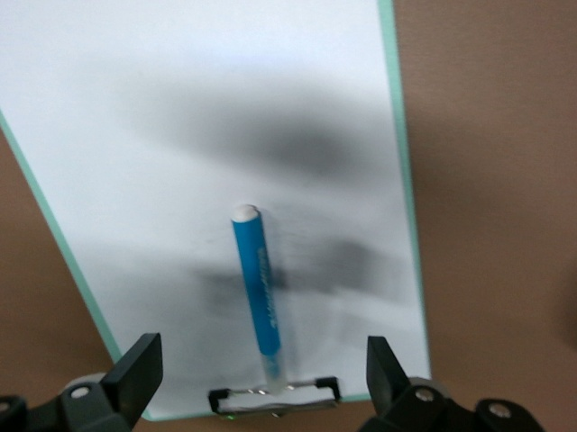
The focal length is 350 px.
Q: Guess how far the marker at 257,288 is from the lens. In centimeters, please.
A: 20.9
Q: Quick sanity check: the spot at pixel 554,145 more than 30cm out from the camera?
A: no
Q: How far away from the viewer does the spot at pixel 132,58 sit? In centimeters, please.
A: 18.1
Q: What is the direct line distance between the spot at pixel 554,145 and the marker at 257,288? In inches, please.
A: 7.1
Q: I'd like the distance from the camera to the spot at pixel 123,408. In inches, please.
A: 4.5
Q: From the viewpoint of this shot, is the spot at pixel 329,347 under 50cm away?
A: yes
